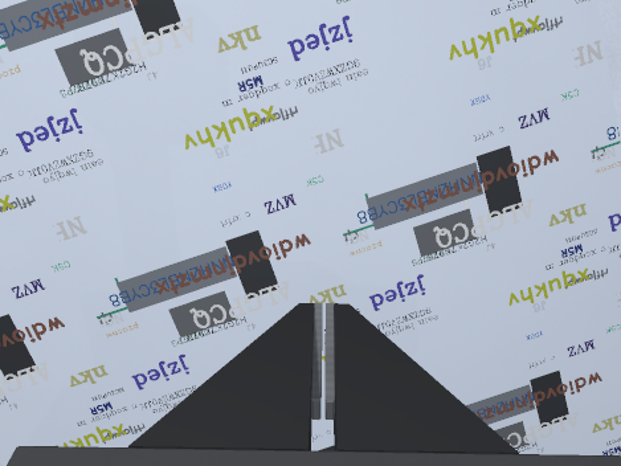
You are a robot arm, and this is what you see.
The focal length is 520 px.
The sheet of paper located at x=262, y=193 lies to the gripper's left.
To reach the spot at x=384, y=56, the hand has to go right.
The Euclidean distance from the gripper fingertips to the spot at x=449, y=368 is 2.6 inches.
